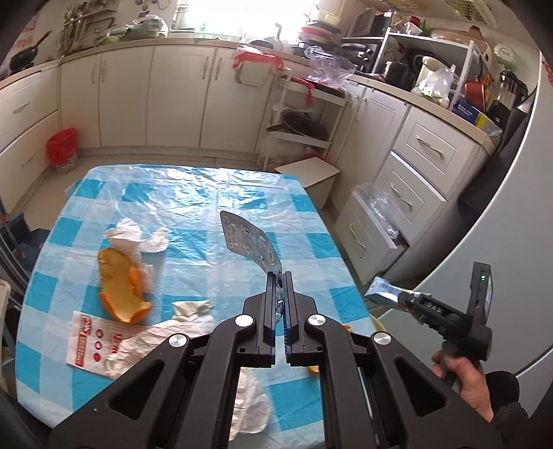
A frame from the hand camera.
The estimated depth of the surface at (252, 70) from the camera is 876 millimeters.
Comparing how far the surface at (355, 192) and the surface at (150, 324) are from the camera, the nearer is the surface at (150, 324).
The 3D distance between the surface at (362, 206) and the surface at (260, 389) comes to 758 millimeters.
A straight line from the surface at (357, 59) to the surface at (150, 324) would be 1661 millimeters long.
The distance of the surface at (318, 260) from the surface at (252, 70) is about 1023 millimeters.
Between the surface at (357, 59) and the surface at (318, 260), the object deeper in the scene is the surface at (357, 59).
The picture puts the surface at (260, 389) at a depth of 154 millimeters.
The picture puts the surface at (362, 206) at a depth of 785 millimeters.
